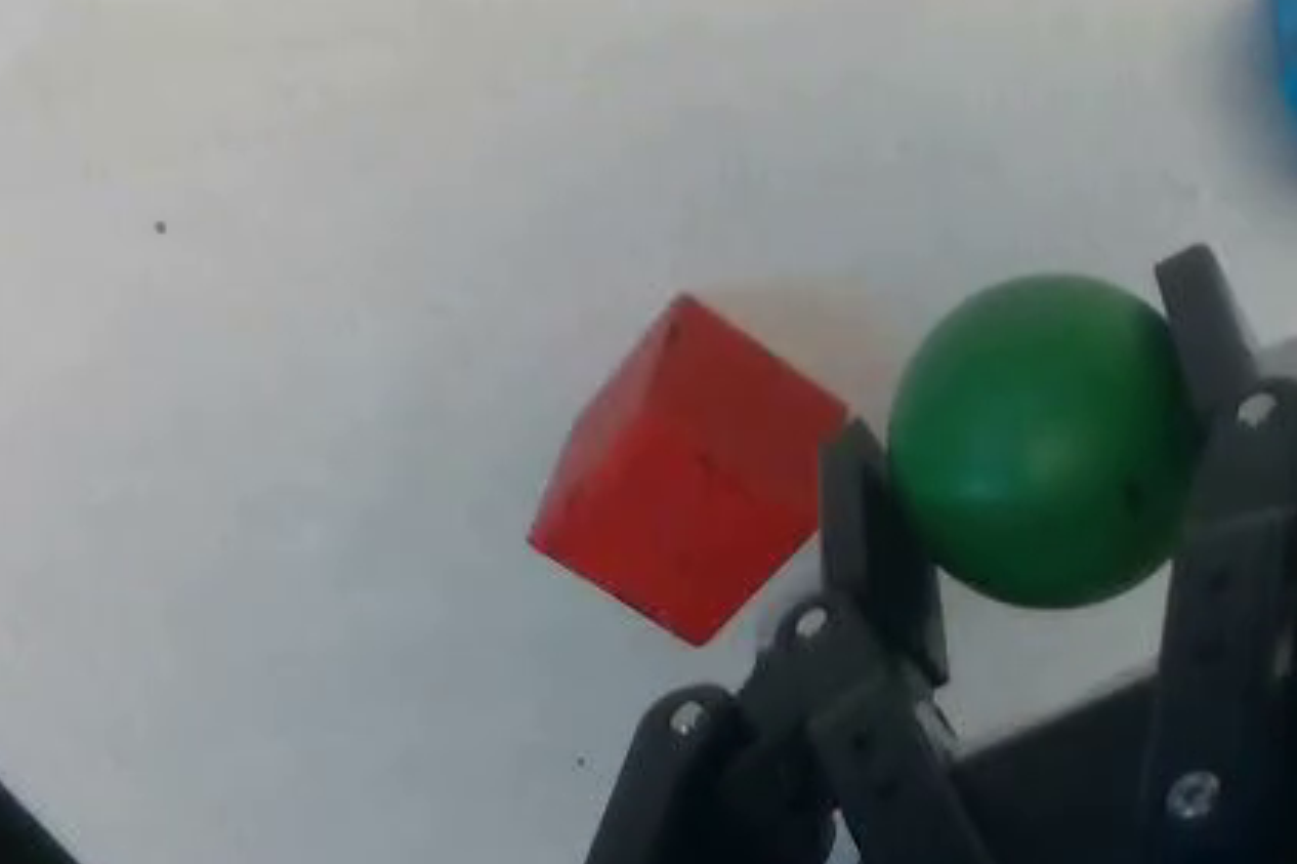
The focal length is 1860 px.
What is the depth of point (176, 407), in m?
0.473
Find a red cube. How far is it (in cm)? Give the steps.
Position in the image: (677, 505)
Endpoints: (612, 591), (777, 361)
Size in pixels = √((777 − 612)² + (591 − 361)²) = 283 px
Actual size ≈ 6.6 cm
Distance from the camera = focal length × actual size ÷ size in pixels = 1860 × 6.6 ÷ 283 = 43.4 cm
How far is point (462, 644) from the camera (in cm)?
51.4
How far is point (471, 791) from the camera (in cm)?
55.3
